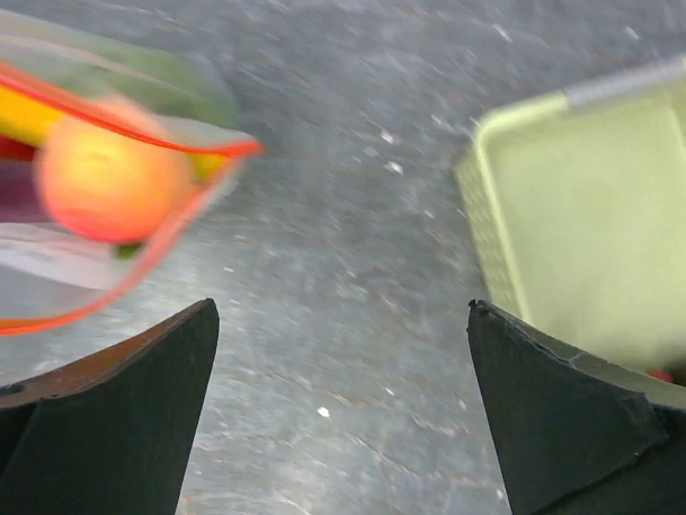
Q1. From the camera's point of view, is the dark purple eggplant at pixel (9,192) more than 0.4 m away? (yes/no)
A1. no

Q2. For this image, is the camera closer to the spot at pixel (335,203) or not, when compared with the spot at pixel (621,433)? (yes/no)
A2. no

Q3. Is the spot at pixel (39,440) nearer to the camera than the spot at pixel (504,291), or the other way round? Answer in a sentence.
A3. The spot at pixel (39,440) is nearer.

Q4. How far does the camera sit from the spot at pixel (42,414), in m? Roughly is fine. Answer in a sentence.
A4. It's roughly 0.06 m from the lens.

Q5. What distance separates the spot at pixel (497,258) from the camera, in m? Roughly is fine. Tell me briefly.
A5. About 0.29 m from the camera.

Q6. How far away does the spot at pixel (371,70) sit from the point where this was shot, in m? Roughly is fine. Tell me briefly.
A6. Close to 0.35 m.

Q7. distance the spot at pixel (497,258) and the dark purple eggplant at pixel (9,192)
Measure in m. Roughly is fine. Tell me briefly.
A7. ~0.28 m

